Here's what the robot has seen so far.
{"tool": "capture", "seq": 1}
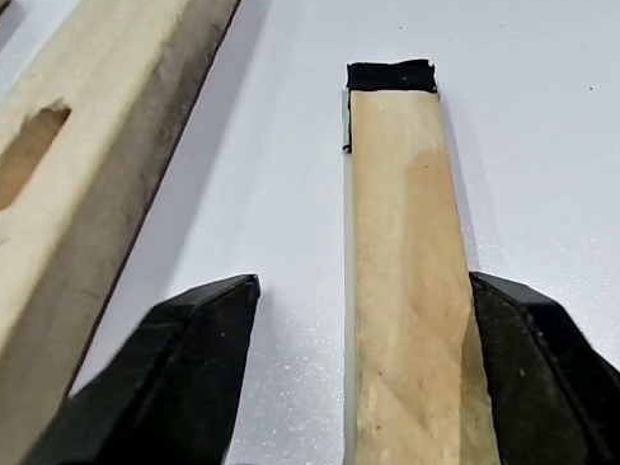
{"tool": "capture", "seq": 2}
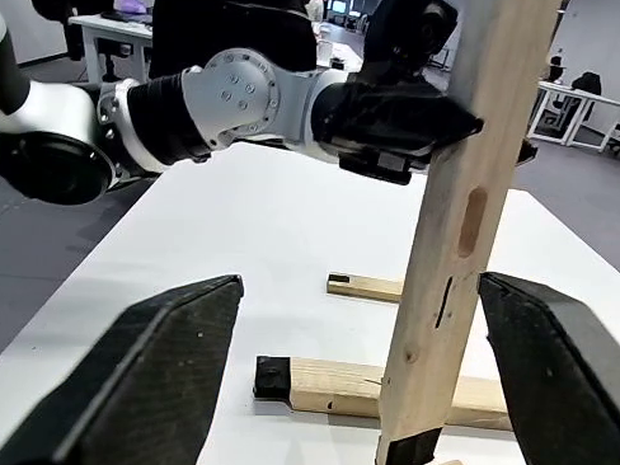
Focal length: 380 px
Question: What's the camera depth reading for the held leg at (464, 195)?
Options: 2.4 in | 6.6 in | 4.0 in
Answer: 6.6 in

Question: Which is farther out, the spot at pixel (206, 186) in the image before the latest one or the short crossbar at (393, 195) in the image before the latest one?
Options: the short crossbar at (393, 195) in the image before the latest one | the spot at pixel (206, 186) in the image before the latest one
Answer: the spot at pixel (206, 186) in the image before the latest one

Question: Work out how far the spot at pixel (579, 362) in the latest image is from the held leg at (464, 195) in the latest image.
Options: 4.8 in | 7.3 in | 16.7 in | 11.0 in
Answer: 4.8 in

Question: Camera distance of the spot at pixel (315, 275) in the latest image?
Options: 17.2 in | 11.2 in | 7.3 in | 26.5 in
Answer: 17.2 in

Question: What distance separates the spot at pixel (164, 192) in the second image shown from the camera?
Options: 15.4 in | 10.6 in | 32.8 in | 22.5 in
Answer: 22.5 in

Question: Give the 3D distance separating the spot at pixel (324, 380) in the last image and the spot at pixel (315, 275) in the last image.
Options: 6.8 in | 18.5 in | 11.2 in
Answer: 6.8 in

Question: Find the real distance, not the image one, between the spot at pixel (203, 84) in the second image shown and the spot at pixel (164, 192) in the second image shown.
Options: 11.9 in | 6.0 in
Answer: 11.9 in

